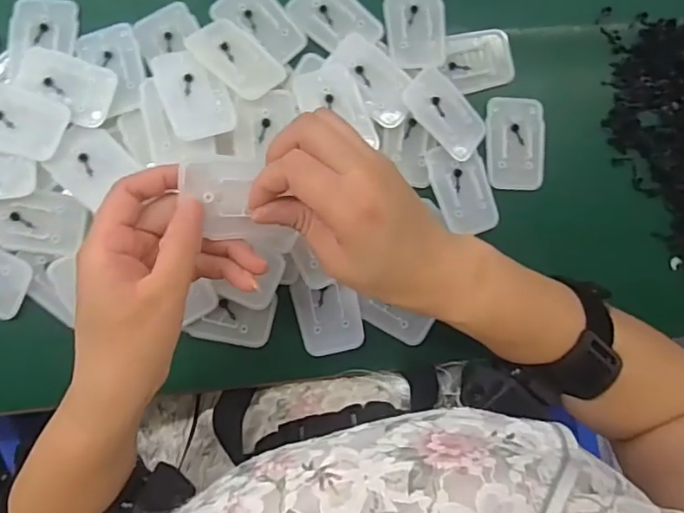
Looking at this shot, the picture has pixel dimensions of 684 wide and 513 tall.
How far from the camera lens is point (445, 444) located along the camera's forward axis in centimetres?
26.3

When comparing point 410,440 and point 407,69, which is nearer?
point 410,440

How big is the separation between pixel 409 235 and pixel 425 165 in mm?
137

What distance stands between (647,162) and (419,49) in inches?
7.87

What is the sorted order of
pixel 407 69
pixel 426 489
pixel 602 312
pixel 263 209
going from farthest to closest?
pixel 407 69, pixel 602 312, pixel 263 209, pixel 426 489

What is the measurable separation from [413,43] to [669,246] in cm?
25.2

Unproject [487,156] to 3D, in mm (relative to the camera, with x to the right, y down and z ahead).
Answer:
(110, -79, 406)

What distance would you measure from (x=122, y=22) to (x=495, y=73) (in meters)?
0.281

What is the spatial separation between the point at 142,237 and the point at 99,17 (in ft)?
0.641

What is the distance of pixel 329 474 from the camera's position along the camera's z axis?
10.33 inches

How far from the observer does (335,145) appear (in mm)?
264

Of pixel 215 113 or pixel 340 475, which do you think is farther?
pixel 215 113

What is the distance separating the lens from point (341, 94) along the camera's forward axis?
36.7cm

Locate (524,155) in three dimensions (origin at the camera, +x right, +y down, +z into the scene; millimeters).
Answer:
(137, -79, 406)

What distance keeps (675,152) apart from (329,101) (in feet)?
0.899

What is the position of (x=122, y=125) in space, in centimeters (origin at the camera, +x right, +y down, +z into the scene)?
(-15.3, -9.2, 35.4)

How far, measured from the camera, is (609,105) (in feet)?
1.376

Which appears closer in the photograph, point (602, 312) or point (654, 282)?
point (602, 312)

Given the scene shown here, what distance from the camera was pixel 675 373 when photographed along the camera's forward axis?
0.346 meters

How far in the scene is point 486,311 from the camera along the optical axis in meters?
0.298

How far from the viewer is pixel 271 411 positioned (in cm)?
39.3

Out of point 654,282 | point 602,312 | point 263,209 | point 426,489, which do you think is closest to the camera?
point 426,489

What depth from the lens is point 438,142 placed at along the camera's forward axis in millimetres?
392
